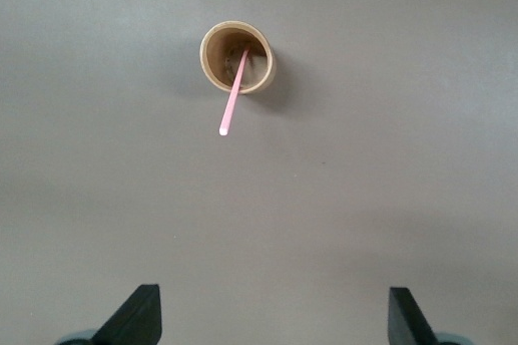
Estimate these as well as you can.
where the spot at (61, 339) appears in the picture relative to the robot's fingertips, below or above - below
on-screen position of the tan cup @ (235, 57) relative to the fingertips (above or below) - above
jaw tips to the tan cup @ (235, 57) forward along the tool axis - 0.40 meters
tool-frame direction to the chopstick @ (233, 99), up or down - up
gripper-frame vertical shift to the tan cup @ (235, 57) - 0.15 meters up
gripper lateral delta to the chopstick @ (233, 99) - 0.06 meters left
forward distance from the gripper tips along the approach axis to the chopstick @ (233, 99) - 0.27 meters
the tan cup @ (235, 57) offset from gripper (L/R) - 0.08 meters left
